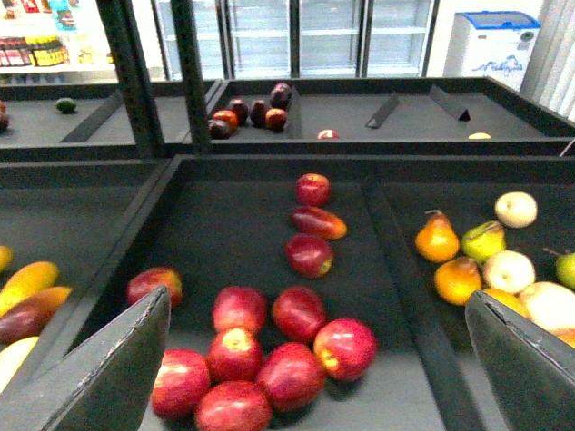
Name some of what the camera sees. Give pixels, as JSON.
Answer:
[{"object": "small dark green fruit", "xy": [64, 106]}]

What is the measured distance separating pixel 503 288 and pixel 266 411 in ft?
1.45

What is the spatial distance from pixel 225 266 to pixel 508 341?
2.154 feet

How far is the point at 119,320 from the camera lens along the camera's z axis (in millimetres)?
81

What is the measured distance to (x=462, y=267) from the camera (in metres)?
0.62

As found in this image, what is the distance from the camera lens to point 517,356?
0.08 metres

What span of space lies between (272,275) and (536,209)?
607 millimetres

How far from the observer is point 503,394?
0.278 ft

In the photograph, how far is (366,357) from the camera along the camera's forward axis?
481mm

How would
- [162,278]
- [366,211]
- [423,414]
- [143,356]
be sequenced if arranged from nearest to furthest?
[143,356] < [423,414] < [162,278] < [366,211]

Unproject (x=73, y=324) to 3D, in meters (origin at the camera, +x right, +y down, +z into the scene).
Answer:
(-0.305, 0.155, 0.509)

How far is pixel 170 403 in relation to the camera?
16.93 inches

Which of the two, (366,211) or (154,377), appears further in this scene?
(366,211)

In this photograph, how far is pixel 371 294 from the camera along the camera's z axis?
25.28 inches

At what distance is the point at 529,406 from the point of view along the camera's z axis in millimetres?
77

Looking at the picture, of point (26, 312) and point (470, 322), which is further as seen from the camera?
point (26, 312)

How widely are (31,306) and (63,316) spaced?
90 mm

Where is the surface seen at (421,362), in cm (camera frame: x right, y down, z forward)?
(19.6, 21.5, 52.2)
